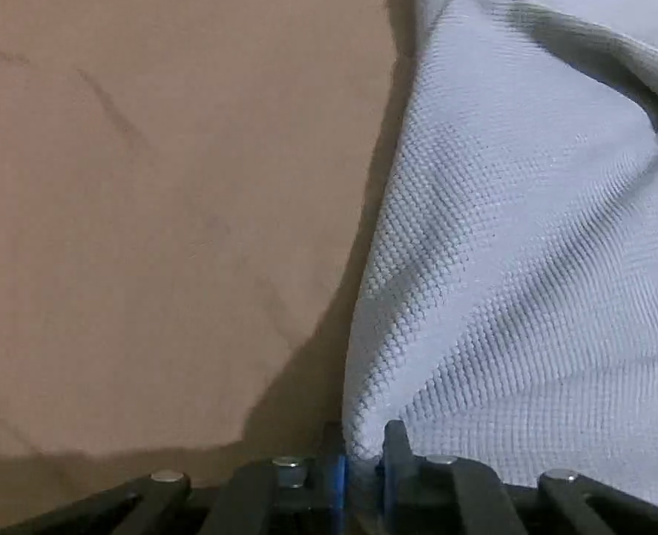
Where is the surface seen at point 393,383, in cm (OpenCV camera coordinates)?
(1.6, 2.8, 13.3)

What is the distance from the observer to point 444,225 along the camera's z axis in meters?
0.155

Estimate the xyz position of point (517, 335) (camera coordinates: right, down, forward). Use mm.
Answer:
(54, 19, 151)

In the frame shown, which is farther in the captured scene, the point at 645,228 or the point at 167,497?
the point at 645,228

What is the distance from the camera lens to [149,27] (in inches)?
7.92

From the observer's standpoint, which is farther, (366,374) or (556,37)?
(556,37)

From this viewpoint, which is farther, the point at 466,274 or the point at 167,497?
the point at 466,274

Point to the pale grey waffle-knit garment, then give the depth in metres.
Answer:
(558, 265), 0.165 metres

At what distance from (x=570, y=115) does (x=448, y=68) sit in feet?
0.161

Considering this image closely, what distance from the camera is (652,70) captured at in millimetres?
202

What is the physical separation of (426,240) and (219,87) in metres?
0.095

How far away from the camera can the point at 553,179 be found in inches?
6.90

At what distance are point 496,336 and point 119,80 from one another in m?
0.156

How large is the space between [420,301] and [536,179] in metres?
0.067

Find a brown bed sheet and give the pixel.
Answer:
(69, 161)

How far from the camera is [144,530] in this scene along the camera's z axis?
0.074 meters

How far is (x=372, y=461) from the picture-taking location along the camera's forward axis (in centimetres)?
12.2

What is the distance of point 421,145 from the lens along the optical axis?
0.170 meters

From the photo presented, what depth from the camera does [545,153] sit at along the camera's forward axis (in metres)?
0.179
